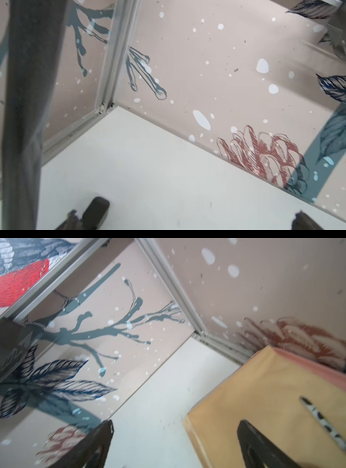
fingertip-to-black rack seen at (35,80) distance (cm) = 8.0
